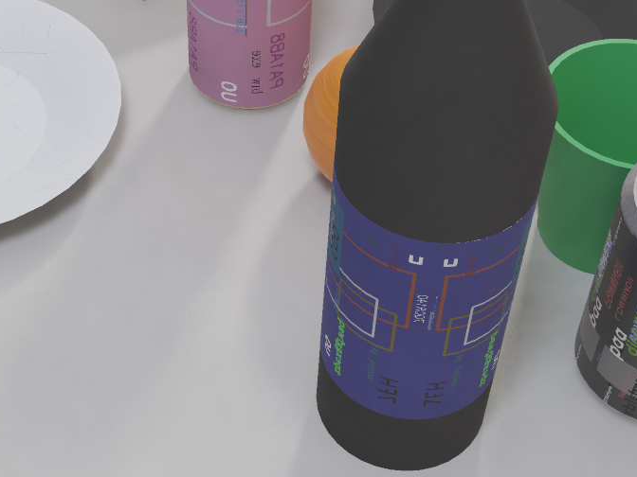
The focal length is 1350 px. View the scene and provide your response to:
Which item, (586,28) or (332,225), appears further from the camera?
(586,28)

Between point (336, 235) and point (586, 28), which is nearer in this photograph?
point (336, 235)

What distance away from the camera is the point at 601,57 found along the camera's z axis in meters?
0.65

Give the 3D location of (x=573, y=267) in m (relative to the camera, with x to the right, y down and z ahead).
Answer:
(0.125, 0.014, 0.667)

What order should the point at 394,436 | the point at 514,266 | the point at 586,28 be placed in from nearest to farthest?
the point at 514,266 → the point at 394,436 → the point at 586,28

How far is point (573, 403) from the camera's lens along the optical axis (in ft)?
2.01

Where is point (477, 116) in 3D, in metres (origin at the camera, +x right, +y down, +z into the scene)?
(0.051, -0.039, 0.439)

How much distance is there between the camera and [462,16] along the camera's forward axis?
424mm

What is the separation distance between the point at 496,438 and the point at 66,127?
10.86 inches

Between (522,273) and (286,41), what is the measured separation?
0.17 m

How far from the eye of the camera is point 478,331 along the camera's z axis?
0.52 m

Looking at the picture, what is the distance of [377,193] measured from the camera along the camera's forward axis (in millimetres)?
467

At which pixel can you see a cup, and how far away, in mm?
(614,121), 675 mm

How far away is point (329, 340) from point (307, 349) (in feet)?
0.24

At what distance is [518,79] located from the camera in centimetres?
44.1

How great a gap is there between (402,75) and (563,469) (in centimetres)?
22.9

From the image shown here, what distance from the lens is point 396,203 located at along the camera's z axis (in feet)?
1.52

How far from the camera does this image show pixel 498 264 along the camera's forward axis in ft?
1.62
